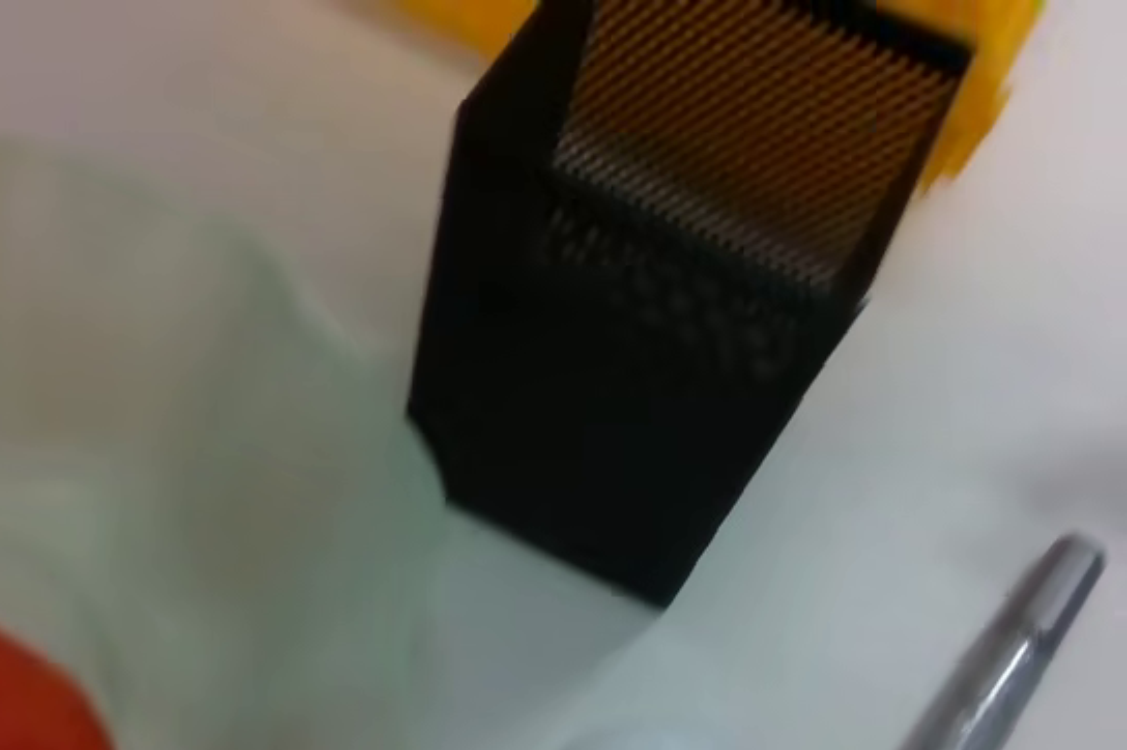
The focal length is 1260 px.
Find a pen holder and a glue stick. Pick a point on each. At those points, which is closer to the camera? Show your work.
Pen holder: at (686, 353), depth ≈ 21.8 cm
Glue stick: at (958, 746), depth ≈ 26.6 cm
Depths: 21.8 < 26.6
Answer: pen holder
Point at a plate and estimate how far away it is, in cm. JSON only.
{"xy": [129, 479], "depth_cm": 27.8}
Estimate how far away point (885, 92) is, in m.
0.24
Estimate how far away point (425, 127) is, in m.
0.35
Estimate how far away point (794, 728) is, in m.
0.28
